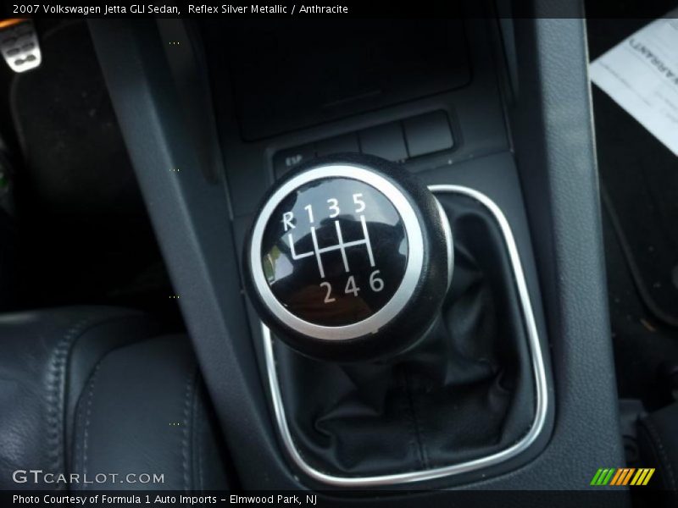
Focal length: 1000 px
[INFO] depth reading for the console button seen at 428,134: 0.42 metres
[INFO] measured distance the black leather shift boot seen at 427,378 to the console button seen at 428,134: 0.10 metres
[INFO] sensor-to-black leather shift boot distance: 0.39 metres
[INFO] viewer distance to the spot at 363,433: 0.39 metres
[INFO] the spot at 11,333 to the spot at 363,433 dist: 0.15 metres
[INFO] depth of the spot at 11,333: 0.40 metres
